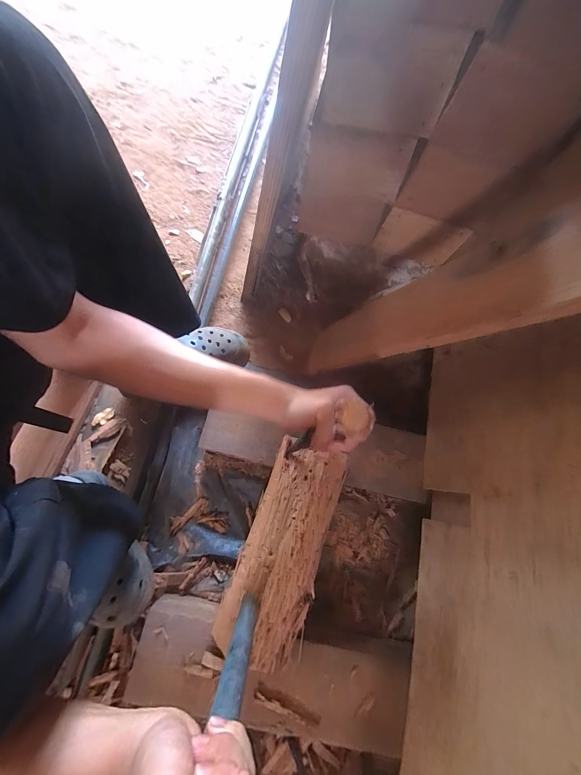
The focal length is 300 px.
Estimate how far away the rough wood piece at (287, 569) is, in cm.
43.7
